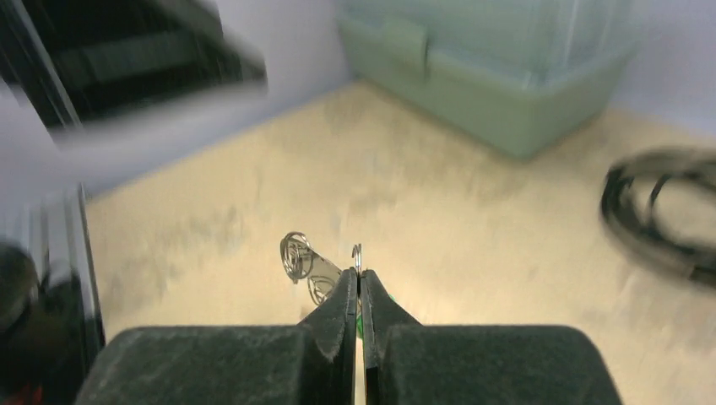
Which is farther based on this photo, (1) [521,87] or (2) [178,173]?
(2) [178,173]

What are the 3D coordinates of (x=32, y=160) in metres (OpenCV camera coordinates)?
(-0.459, -0.065, 0.500)

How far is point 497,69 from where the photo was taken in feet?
1.346

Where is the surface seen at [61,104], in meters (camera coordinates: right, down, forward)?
(-0.107, -0.036, 0.127)

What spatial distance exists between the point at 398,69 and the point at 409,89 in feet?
0.110

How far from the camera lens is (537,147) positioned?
0.458 m

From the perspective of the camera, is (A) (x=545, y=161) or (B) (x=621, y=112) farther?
(B) (x=621, y=112)

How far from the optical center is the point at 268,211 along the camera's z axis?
46.7cm

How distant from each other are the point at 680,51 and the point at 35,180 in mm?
897

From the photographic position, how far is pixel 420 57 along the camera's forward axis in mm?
483

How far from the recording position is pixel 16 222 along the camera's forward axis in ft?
1.659

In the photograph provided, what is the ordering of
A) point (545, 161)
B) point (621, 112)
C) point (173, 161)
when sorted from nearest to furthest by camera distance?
1. point (545, 161)
2. point (621, 112)
3. point (173, 161)

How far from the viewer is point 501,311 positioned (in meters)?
0.327

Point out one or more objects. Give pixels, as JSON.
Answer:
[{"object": "keyring", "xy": [357, 253]}]

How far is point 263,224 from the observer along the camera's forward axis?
17.65 inches

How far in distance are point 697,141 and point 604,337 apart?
0.337m

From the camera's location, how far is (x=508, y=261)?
36.5 centimetres

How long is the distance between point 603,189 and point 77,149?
2.295 feet
